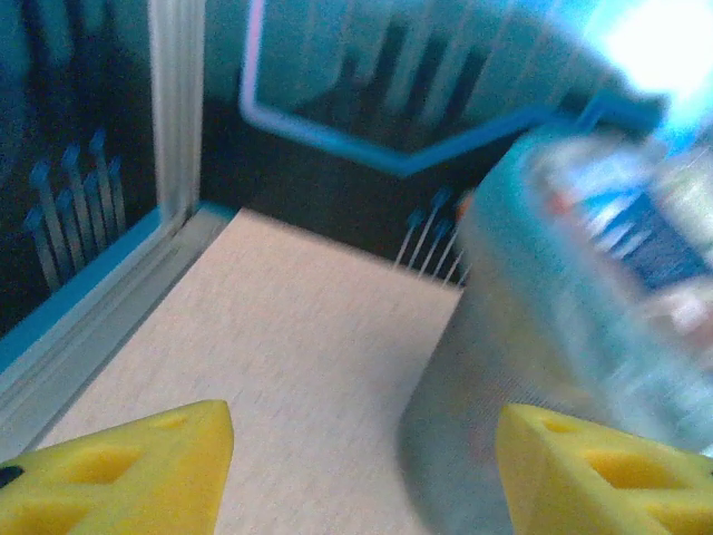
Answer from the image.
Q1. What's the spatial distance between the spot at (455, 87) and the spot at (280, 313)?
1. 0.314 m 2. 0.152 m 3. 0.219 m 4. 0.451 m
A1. 1.

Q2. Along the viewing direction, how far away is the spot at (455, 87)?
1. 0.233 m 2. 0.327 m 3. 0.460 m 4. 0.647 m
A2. 3.

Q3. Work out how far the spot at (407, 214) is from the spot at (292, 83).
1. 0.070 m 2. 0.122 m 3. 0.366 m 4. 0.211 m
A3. 4.

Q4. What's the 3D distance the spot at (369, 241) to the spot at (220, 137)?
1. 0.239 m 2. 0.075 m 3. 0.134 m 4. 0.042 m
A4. 1.

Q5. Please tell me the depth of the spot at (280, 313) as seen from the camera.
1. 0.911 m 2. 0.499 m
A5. 2.

